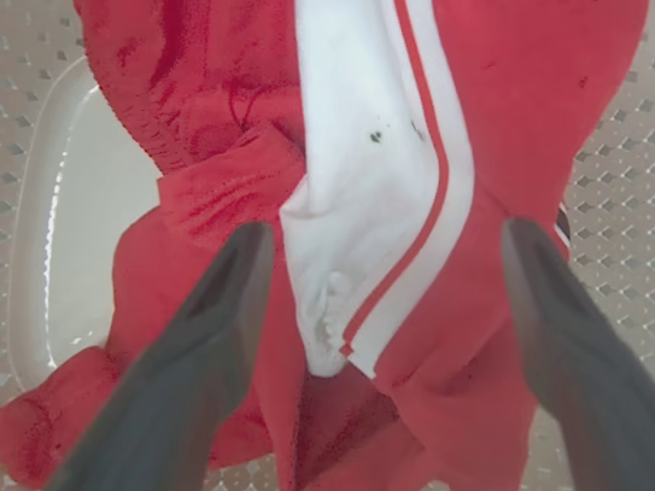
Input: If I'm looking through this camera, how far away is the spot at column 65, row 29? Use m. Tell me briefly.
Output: The camera sees the spot at column 65, row 29 at a depth of 0.242 m.
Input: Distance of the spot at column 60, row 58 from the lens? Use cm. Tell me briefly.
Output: The depth of the spot at column 60, row 58 is 25.4 cm.
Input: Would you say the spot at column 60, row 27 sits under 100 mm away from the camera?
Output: No.
